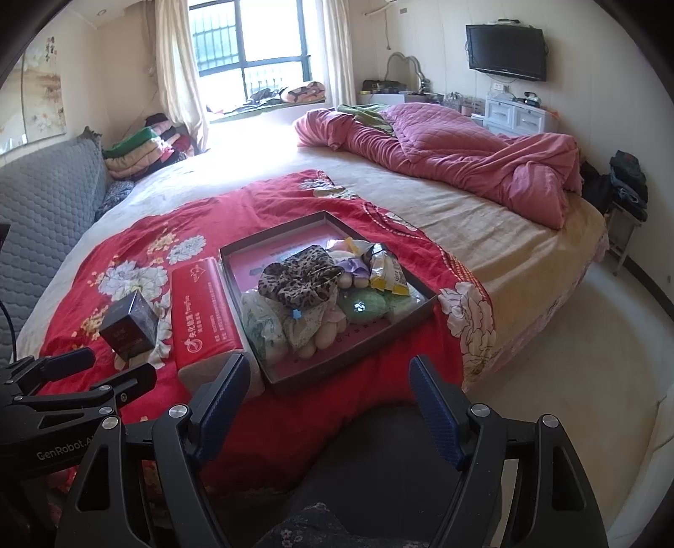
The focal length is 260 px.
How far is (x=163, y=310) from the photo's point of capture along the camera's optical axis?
379 millimetres

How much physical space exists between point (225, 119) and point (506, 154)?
2851mm

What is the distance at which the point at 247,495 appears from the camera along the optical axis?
23.5 cm

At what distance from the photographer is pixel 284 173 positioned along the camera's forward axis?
2.774 ft

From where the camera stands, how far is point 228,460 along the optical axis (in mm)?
222

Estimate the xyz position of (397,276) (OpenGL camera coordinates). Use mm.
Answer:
(80, 15, -311)

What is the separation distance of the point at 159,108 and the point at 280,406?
304.5 cm

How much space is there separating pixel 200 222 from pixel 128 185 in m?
1.277

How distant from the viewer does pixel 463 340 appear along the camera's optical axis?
310mm

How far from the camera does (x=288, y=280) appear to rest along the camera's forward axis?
0.288 meters

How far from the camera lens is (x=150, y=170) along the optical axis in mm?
1442

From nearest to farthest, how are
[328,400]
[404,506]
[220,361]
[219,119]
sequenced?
[404,506]
[220,361]
[328,400]
[219,119]

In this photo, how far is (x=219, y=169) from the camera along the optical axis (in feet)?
3.474

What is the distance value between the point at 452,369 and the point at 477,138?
31.17 inches

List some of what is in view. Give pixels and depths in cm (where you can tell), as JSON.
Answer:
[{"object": "shallow dark tray", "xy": [236, 287]}, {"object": "leopard-print scrunchie", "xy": [297, 280], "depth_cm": 29.2}, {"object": "red tissue pack", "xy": [207, 307], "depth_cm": 25.7}, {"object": "small dark box", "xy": [130, 324], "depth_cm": 29.5}, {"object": "red flowered cloth", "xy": [139, 240], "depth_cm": 57.8}, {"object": "crumpled pink quilt", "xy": [463, 155], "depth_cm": 65.6}]

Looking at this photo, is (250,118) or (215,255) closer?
(215,255)

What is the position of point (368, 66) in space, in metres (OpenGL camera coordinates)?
(0.478, 2.896, -2.444)

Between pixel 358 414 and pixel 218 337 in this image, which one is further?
pixel 358 414
